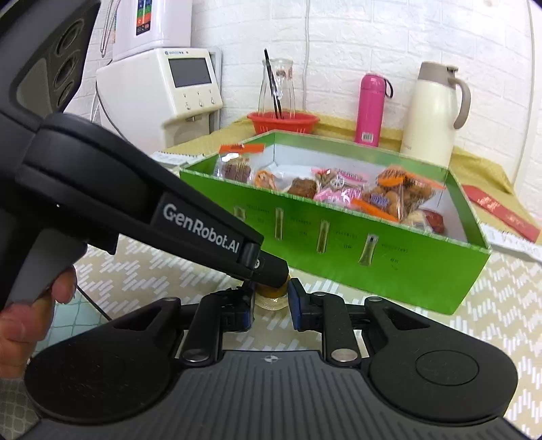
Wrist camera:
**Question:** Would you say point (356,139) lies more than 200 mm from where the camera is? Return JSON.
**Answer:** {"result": true}

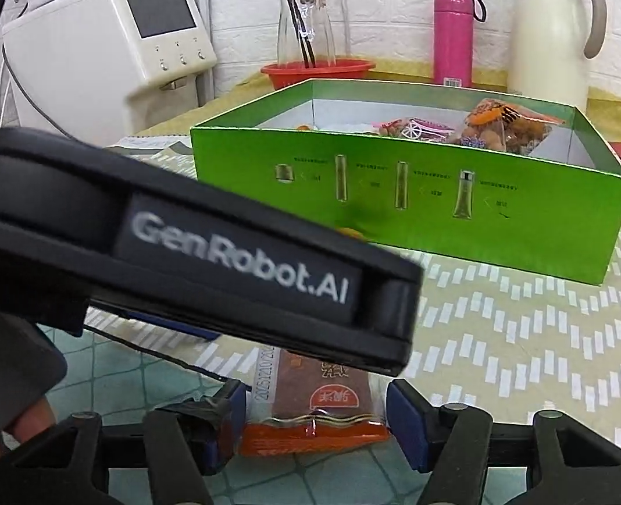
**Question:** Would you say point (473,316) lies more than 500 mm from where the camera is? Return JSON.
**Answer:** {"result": false}

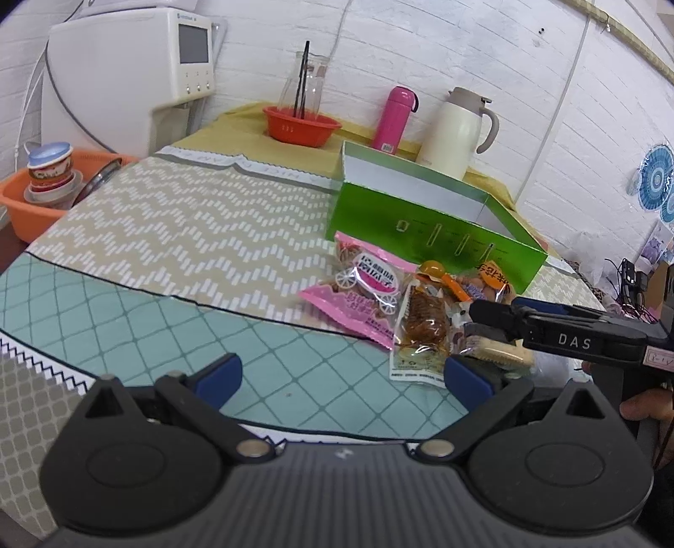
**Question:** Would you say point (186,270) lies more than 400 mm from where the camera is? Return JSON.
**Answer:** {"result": false}

